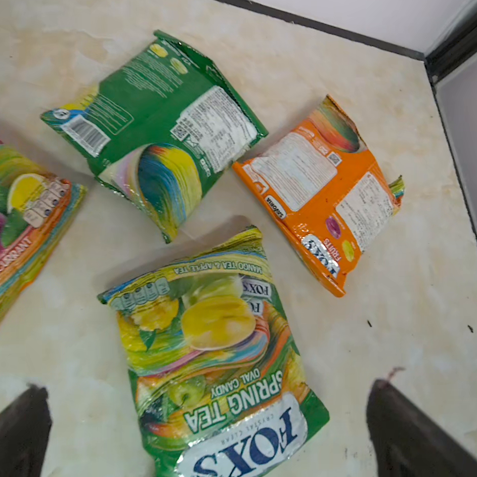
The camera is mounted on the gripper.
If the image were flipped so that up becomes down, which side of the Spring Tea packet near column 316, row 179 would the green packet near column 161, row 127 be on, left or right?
left

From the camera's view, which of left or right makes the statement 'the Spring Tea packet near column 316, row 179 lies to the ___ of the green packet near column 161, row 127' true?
right

